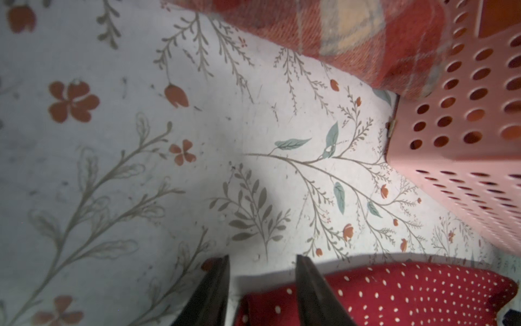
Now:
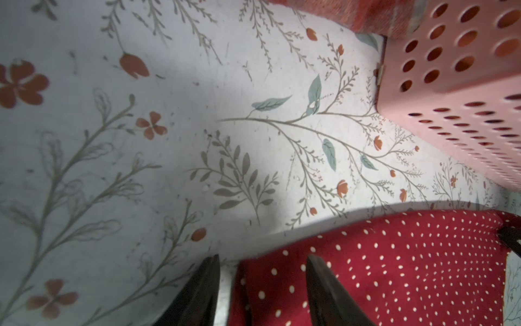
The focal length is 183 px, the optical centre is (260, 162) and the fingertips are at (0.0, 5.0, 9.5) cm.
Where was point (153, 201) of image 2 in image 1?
[171, 225]
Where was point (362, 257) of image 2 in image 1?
[362, 306]
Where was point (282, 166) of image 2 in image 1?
[295, 204]
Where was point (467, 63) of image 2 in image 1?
[475, 138]
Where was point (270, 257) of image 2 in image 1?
[275, 294]
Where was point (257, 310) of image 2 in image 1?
out of view
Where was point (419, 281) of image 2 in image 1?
out of view
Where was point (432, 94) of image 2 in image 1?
[441, 158]
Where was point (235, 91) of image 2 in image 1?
[262, 128]
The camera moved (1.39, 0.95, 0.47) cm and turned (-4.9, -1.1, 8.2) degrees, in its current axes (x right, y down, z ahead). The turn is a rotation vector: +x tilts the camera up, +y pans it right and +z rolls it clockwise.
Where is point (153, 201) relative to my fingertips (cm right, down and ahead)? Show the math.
Same point in image 1: (171, 225)
Lens distortion: small
Corrected for the turn = (171, 225) rotated by (4.9, 1.1, -8.2) degrees = (186, 219)
Parallax in x = 186 - 153 = 33 px
Pixels from centre = 186 - 260 = -74 px
Depth = (focal length * move right - pixels from centre * move ahead) / parallax = (183 * 1.39 - (-74) * 0.47) / 33 = (254.37 - (-34.78)) / 33 = 289.15 / 33 = 8.8 cm
Right of the camera ≈ -5.1 cm
Down from the camera ≈ 1.7 cm
From the fingertips = (right, down, depth) - fingertips = (-5.1, 1.7, 8.8) - (0.0, 5.0, 9.5) = (-5.1, -3.3, -0.7) cm
Between the fingers? no
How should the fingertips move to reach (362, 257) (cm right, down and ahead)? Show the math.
Same point in image 1: (362, 306)
Lens distortion: small
Corrected for the turn = (362, 306) rotated by (4.9, 1.1, -8.2) degrees = (378, 269)
Parallax in x = 378 - 362 = 16 px
Pixels from centre = 378 - 260 = 118 px
Depth = (focal length * move right - pixels from centre * move ahead) / parallax = (183 * 1.39 - 118 * 0.47) / 16 = (254.37 - 55.46) / 16 = 198.91 / 16 = 12.4 cm
Right of the camera ≈ 6.9 cm
Down from the camera ≈ 6.0 cm
From the fingertips = (right, down, depth) - fingertips = (6.9, 6.0, 12.4) - (0.0, 5.0, 9.5) = (6.9, 1.0, 2.9) cm
Between the fingers? no
